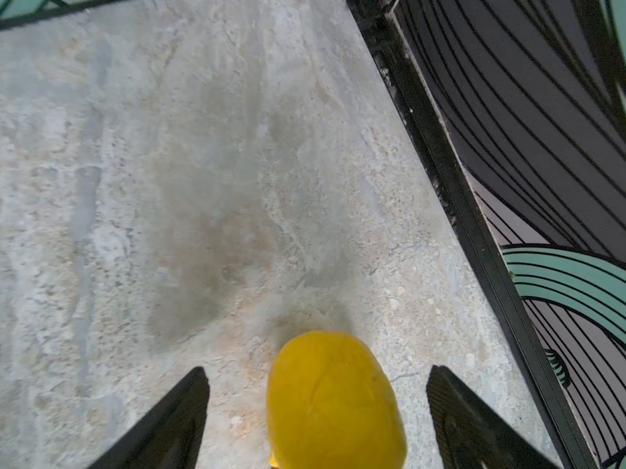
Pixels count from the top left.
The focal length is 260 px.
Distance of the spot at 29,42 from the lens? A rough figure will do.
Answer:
11 cm
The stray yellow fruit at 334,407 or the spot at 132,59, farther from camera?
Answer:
the spot at 132,59
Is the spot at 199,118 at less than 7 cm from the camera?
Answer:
no
